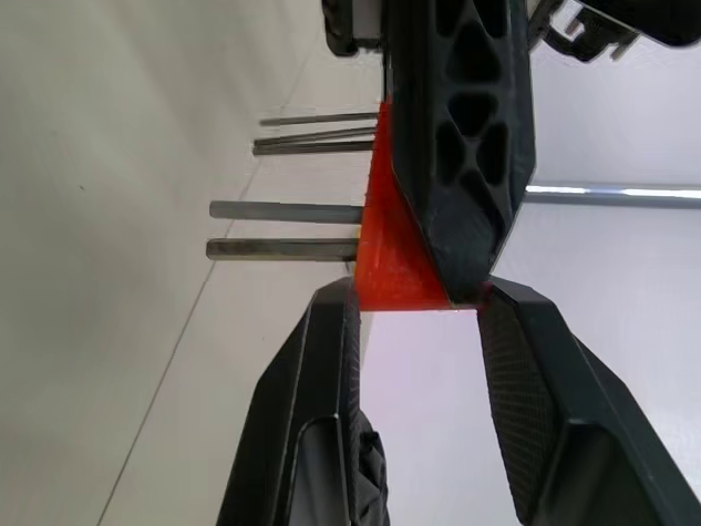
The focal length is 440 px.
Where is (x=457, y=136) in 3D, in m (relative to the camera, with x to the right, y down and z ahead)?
(0.020, -0.023, 0.080)

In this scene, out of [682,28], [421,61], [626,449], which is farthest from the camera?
[682,28]

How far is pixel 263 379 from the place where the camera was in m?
0.068

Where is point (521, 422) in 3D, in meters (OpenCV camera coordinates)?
(0.027, 0.025, 0.069)

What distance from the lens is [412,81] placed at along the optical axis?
7.9cm

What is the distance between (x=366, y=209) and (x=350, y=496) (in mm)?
53

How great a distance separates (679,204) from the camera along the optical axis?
30.50 inches

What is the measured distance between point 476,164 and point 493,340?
3.2 cm

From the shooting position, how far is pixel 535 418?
0.211ft

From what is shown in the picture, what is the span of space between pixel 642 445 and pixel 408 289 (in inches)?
1.75

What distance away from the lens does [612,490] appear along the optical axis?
5.6cm

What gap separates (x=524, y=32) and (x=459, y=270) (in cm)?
4.5

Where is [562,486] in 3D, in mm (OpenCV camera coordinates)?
(30, 31, 61)

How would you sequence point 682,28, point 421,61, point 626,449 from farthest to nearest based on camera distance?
point 682,28 → point 421,61 → point 626,449

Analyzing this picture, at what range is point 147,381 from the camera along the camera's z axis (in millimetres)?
235

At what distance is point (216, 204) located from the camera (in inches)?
5.17

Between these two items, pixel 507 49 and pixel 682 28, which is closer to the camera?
pixel 507 49

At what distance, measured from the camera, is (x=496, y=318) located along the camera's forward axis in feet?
0.259

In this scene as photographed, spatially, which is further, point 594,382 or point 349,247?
point 349,247

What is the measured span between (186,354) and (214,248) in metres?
0.180

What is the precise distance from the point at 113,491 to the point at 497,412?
0.721ft

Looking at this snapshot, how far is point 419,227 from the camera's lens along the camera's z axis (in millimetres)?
85

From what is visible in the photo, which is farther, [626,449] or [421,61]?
[421,61]
